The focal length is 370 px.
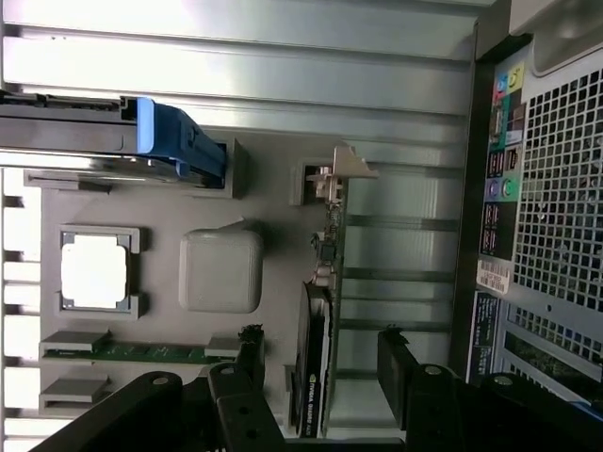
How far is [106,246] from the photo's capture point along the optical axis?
251 mm

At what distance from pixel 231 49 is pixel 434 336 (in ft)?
0.858

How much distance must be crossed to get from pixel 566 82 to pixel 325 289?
0.547 feet

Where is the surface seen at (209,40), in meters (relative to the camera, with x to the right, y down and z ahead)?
(-0.065, -0.135, 0.263)

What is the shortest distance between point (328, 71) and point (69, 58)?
185 mm

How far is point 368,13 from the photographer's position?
0.264 meters

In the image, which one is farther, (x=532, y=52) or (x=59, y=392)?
(x=59, y=392)

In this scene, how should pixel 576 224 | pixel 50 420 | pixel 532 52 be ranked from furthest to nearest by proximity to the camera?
pixel 50 420, pixel 532 52, pixel 576 224

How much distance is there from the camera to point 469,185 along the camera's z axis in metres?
0.260

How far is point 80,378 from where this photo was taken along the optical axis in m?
0.269

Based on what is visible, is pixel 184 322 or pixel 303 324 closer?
pixel 303 324

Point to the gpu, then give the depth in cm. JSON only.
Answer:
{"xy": [314, 358], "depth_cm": 20.1}

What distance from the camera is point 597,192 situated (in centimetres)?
16.7

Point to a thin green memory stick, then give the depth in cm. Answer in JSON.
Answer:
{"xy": [141, 352], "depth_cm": 25.6}

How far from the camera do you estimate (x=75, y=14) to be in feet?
0.850

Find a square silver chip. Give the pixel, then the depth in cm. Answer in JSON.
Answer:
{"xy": [93, 271], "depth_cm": 25.0}

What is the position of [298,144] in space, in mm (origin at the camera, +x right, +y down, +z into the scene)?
(-2, -62, 268)

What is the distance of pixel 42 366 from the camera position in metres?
0.270

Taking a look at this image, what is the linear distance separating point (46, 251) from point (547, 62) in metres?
0.344

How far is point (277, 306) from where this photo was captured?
0.902 ft
